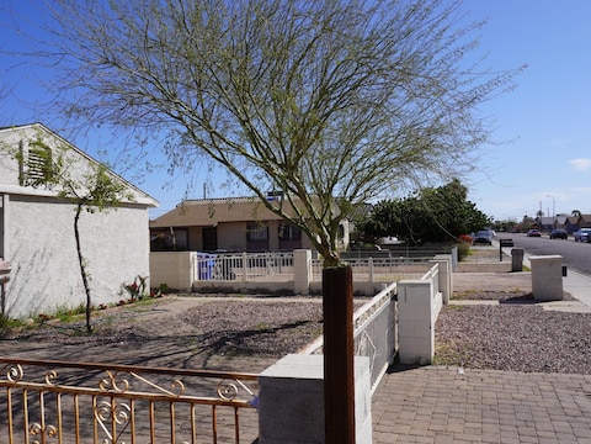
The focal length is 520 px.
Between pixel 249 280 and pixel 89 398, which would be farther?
pixel 249 280

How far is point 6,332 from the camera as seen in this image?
10.9m

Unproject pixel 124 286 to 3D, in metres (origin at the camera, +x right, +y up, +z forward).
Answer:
(-5.10, -1.94, 15.72)

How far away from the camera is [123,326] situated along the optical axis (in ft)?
38.2

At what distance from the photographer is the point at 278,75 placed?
6.25m

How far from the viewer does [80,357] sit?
8.77 metres

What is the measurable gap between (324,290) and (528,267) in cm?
2523

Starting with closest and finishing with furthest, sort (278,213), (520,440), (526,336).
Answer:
(520,440) → (278,213) → (526,336)

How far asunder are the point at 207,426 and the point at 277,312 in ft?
25.0

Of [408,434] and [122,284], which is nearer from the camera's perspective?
[408,434]

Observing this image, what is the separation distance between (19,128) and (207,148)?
22.8 feet

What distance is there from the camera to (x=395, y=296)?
8.16m

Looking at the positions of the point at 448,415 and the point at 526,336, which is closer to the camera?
the point at 448,415

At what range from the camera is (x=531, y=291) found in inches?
596

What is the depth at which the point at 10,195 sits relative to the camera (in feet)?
39.2

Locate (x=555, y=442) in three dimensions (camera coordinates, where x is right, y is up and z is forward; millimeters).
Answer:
(2353, -1986, 4671)

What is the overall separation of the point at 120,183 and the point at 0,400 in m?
6.89

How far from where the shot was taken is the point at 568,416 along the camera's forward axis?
5319 millimetres

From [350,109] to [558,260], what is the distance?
9804 mm

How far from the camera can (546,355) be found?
7.82m

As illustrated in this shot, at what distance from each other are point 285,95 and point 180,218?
3182 cm

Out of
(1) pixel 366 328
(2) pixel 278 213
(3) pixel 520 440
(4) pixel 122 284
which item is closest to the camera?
(3) pixel 520 440

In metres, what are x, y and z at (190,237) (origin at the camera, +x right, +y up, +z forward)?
(-7.59, -1.11, 37.81)
